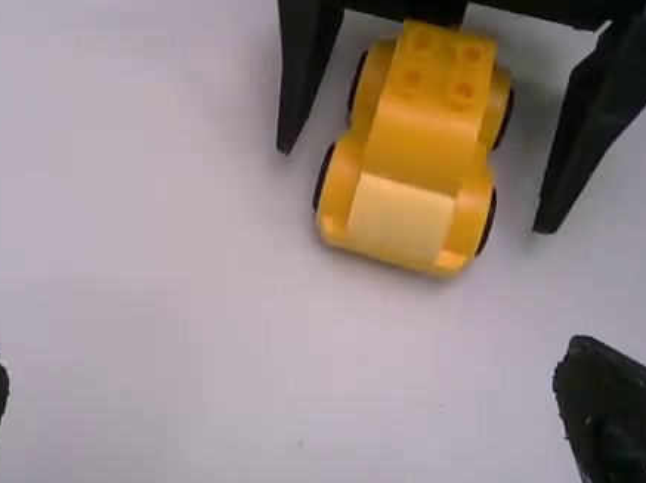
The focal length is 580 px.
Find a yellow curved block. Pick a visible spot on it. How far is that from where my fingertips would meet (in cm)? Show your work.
Where the fingertips would meet: pixel (277, 368), depth ≈ 9.5 cm
Yellow curved block: pixel (407, 191), depth ≈ 19.1 cm
Ahead = object depth − fingertip depth = 19.1 − 9.5 = 9.6 cm
Right of the fingertips ≈ 4.3 cm
Down from the fingertips ≈ -2.4 cm
Straight-line distance = √(ahead² + right² + down²) = √(9.6² + 4.3² + (-2.4)²) = 10.8 cm
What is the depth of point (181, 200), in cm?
23.2
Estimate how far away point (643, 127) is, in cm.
24.4
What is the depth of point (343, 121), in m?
0.250
